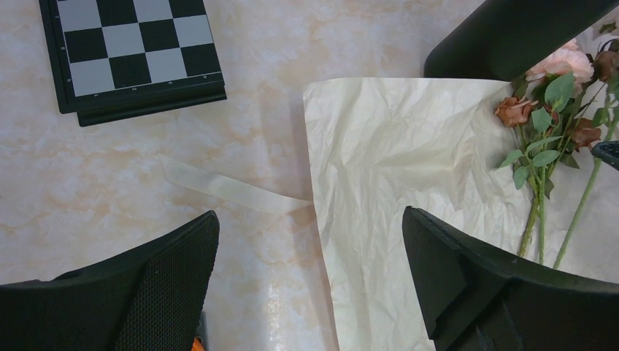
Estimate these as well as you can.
lateral delta fingertips to the bouquet at <542, 112>
Use centimetres.
Right: 30.0cm.
How far does the brown rose at <512, 112> sit to either side of the jaws? Use centimetres.
Right: 26.1cm.
How far must you still advance to be level with the paper at <409, 139>? Use centimetres.
About 17.8cm.
What is the remaining forward travel for the fingers to reach the bouquet at <542, 112>? Use centimetres.
About 24.7cm.
How much left-right adjustment before the fingers are lined up with the paper at <409, 139>? Use centimetres.
Right: 10.5cm.
